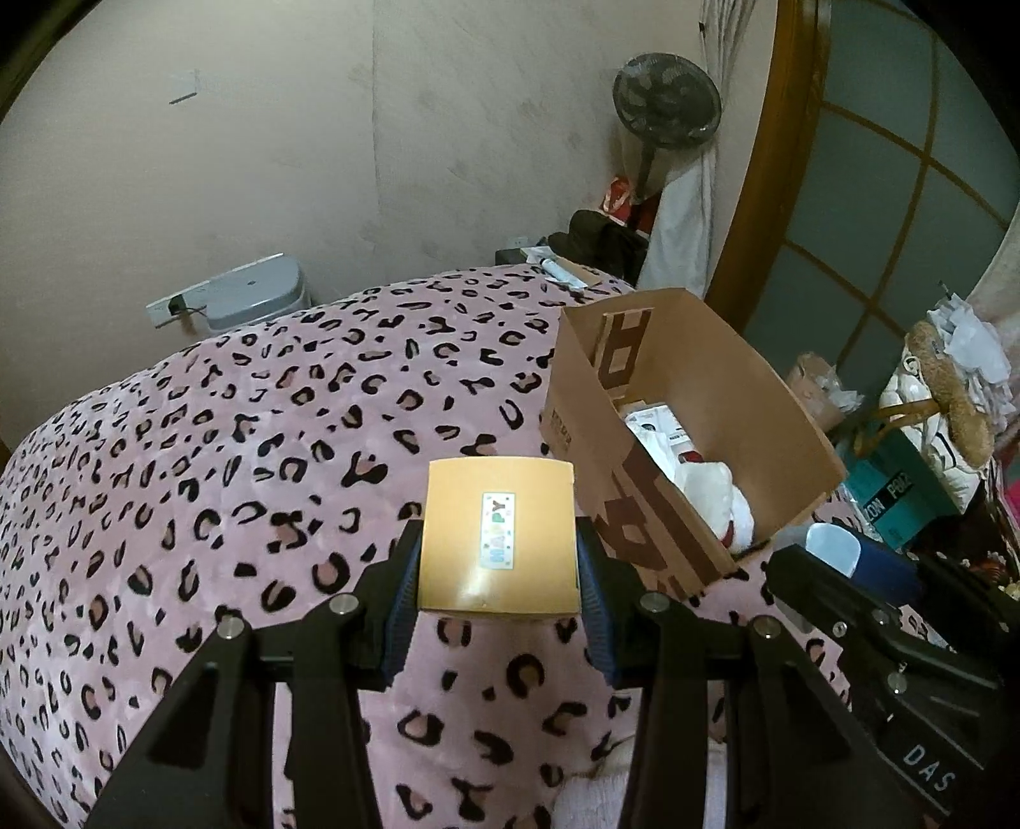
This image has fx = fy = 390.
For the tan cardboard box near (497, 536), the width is 4.1cm.
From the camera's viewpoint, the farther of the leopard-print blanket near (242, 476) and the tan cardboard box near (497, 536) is the leopard-print blanket.
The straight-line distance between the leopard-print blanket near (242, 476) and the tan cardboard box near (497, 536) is 36.1cm.
